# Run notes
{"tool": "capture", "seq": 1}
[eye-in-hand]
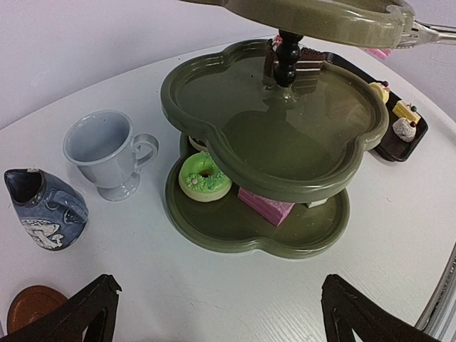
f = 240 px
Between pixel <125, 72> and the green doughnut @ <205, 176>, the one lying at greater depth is pixel <125, 72>.
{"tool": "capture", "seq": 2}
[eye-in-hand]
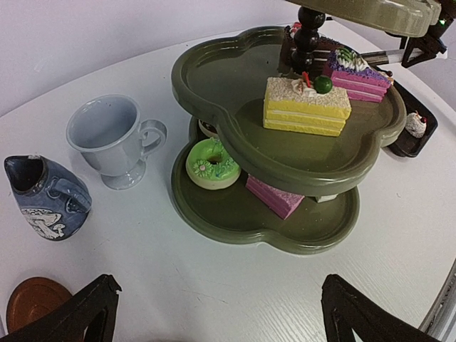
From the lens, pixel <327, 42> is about 9.1 in away.
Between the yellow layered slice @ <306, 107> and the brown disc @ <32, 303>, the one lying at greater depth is the brown disc.
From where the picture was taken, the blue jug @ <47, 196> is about 8.2 in away.
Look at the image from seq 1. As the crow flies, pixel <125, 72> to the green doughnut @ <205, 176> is 14.9 in.
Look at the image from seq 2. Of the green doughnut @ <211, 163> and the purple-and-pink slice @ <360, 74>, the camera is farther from the green doughnut.
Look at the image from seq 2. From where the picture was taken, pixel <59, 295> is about 8.0 in away.
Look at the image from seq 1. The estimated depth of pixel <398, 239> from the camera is 11.1 in.
